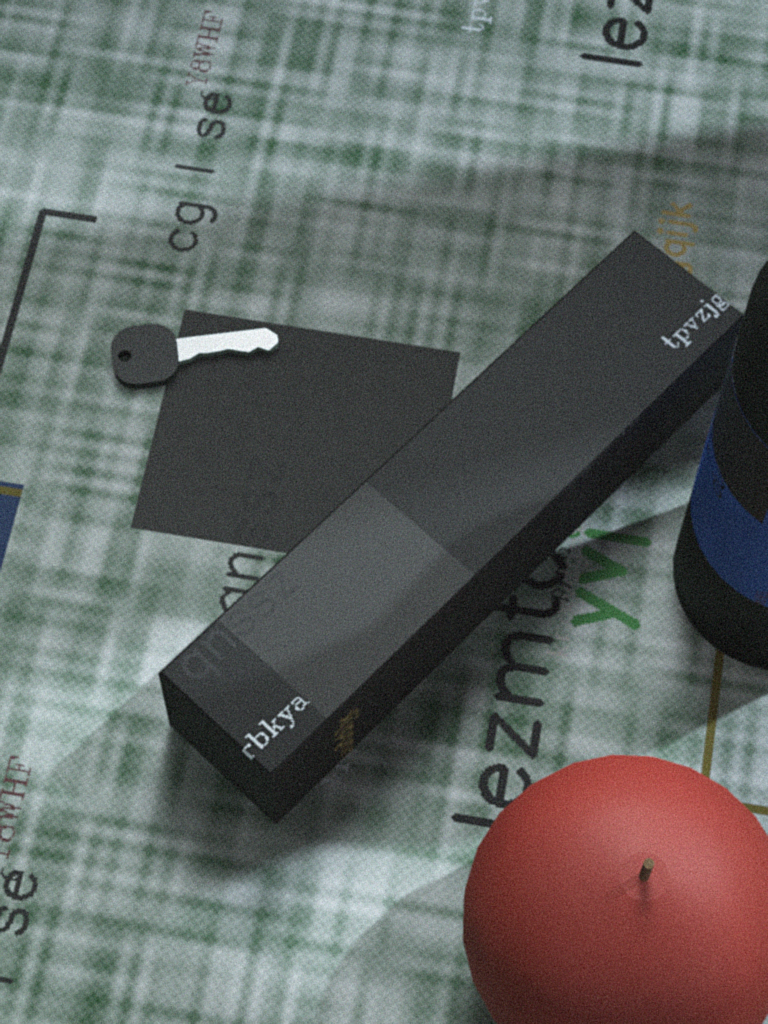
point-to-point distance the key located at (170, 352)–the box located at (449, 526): 4.5 inches
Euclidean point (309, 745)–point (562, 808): 3.0 inches
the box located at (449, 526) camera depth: 23.9 inches
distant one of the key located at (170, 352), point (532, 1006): the key located at (170, 352)
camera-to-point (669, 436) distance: 26.0 inches
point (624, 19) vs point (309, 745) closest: point (309, 745)
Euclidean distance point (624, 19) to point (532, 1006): 13.4 inches
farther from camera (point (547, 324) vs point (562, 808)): point (547, 324)
